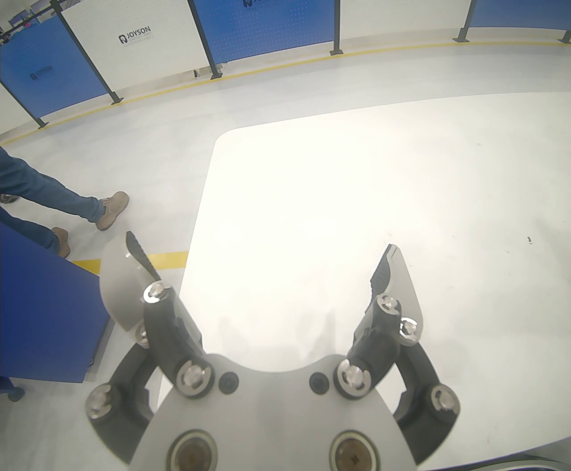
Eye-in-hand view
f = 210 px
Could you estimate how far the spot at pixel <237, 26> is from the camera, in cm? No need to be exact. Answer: 224 cm
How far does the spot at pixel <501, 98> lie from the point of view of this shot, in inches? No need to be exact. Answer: 17 in
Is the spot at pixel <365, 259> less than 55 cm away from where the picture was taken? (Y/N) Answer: Y
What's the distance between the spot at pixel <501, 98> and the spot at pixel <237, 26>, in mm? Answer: 2868 mm
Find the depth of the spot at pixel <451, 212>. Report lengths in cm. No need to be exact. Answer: 30 cm
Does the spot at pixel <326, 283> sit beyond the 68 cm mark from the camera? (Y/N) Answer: N
